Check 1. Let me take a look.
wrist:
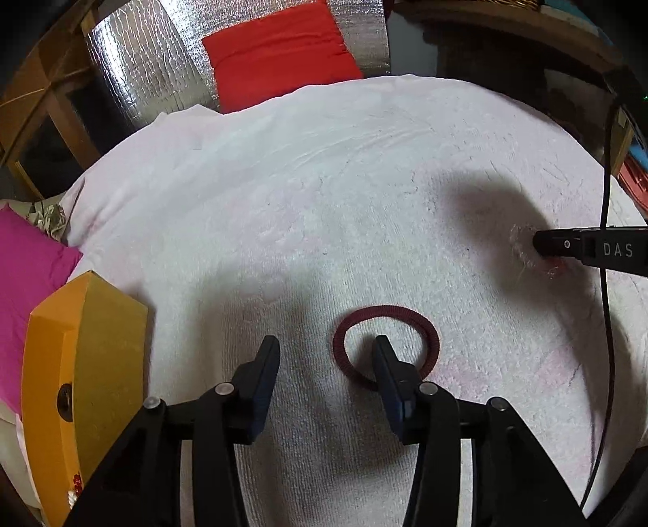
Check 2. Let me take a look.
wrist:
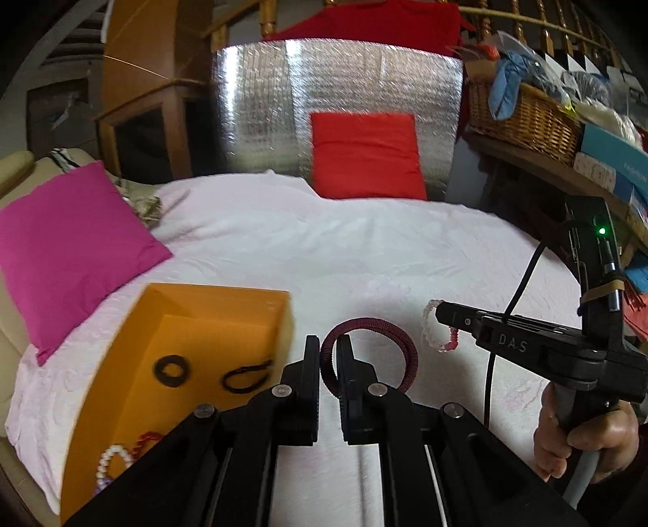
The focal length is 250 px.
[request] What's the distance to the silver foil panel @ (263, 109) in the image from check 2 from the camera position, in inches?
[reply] 31.6 inches.
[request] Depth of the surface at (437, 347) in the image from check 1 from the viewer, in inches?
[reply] 4.6 inches.
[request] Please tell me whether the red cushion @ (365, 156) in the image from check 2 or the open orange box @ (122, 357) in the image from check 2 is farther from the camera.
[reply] The red cushion.
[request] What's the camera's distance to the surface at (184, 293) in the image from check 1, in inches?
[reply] 6.9 inches.
